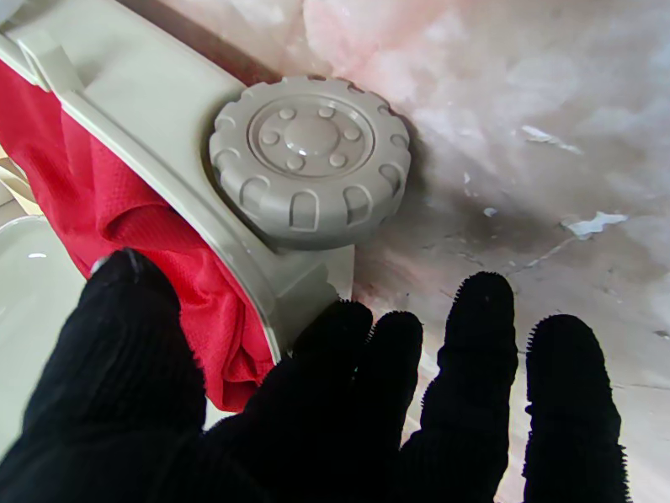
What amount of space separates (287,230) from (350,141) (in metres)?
0.032

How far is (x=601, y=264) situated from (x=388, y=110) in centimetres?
7.1

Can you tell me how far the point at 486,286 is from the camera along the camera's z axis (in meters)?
0.128

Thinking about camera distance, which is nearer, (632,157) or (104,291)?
(104,291)

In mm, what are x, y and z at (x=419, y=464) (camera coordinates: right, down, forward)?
(17, 44, 96)

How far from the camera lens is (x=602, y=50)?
99 mm

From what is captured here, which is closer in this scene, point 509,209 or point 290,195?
point 290,195

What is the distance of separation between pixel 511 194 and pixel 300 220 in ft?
0.209

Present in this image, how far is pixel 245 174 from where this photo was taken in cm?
10.9

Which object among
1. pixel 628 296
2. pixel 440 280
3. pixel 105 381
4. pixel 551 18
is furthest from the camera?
pixel 440 280

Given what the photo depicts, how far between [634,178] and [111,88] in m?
0.139

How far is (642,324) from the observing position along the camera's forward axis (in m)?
0.136

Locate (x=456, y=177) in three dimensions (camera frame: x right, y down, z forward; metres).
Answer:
(0.036, -0.022, 0.144)

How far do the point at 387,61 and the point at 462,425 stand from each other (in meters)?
0.097

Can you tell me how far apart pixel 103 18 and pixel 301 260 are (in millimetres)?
102

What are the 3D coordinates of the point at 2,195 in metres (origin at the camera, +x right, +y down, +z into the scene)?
(-0.578, -0.098, 0.738)

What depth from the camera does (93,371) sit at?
0.202ft

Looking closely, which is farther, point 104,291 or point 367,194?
point 367,194

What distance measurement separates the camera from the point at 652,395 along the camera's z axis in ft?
0.491

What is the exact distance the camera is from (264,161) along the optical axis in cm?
11.2

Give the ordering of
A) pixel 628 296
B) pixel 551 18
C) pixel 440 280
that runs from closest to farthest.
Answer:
1. pixel 551 18
2. pixel 628 296
3. pixel 440 280

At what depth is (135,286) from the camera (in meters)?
0.074

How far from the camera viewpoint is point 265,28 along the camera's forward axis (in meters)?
0.153
